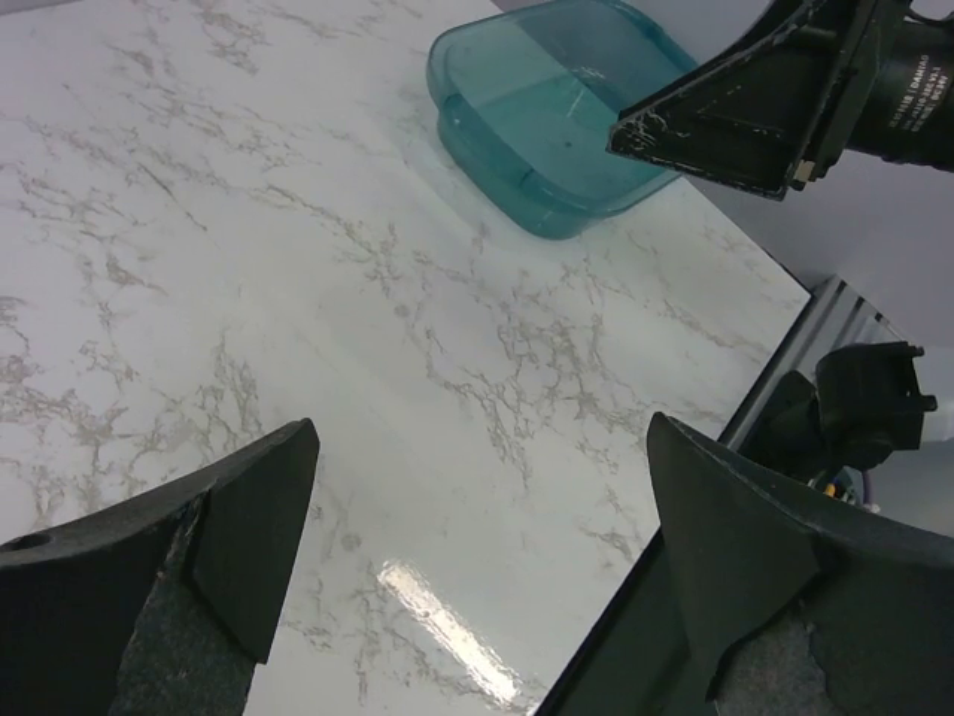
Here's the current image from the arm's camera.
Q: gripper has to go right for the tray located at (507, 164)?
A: Yes
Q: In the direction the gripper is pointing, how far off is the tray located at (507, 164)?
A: About 14.9 in
